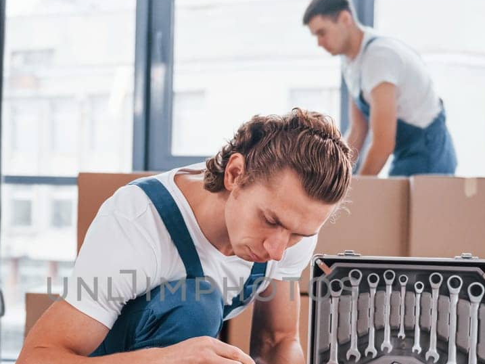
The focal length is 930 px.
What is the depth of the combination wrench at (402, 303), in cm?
160.4
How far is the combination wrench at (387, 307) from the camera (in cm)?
160.5
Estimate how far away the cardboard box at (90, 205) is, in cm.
298.2
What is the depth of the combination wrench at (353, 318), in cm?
159.6
